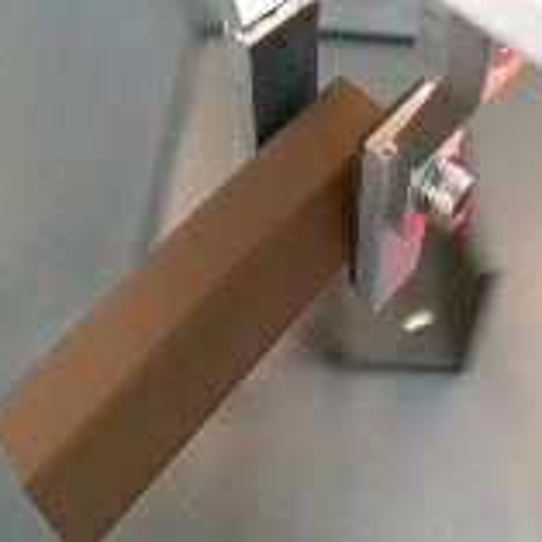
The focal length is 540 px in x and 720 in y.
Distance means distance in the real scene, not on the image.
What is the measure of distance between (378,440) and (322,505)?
0.047m

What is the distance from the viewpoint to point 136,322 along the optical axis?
0.105m

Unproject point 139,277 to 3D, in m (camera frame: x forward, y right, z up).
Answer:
(0.110, -0.026, -0.001)

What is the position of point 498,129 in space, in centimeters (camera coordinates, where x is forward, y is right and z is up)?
(46.1, 19.7, 9.2)

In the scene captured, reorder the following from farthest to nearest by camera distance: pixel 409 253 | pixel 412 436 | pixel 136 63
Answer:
pixel 136 63, pixel 412 436, pixel 409 253

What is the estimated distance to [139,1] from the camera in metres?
0.502

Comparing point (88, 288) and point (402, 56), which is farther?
point (402, 56)

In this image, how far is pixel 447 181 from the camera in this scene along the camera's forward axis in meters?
0.110

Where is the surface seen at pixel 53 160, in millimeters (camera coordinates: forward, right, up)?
(370, -144, 54)

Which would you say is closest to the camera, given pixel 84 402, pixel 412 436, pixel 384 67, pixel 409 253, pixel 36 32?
pixel 84 402

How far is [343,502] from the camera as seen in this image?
0.990ft

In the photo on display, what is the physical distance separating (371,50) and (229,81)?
13.8 cm

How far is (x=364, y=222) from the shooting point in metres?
0.122

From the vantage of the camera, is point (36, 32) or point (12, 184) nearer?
point (12, 184)

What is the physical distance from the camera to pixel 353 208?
5.00 inches

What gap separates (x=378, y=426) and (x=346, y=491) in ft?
0.126

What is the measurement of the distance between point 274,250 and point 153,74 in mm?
394

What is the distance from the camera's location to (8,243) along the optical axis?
0.326m

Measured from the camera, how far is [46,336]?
1.053 feet

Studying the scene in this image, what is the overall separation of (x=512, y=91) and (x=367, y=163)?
43.9 centimetres

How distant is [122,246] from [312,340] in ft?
0.463

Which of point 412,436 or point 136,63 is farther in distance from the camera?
point 136,63

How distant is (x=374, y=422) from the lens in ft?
1.071
